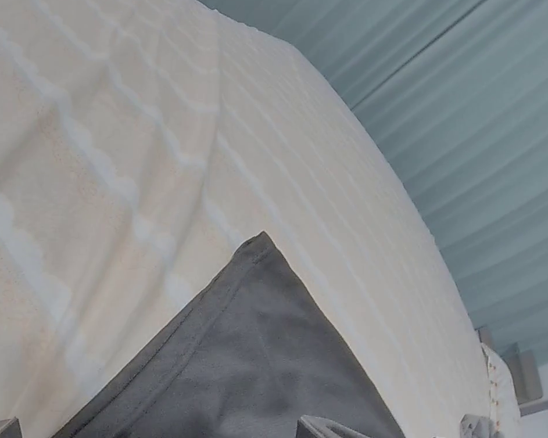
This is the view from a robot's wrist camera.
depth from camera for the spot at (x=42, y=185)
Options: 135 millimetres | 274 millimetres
135 millimetres
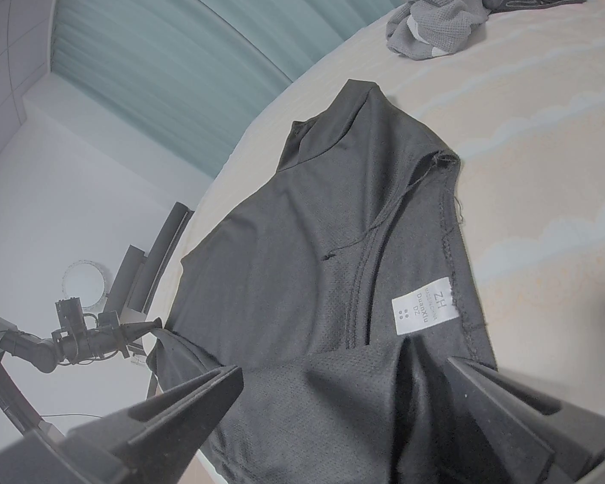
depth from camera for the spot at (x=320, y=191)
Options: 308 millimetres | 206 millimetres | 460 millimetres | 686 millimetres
206 millimetres
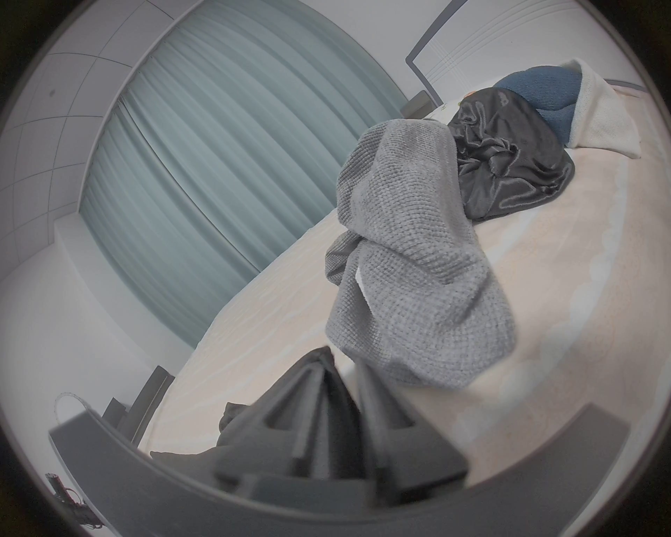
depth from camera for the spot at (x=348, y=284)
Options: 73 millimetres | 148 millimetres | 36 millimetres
148 millimetres
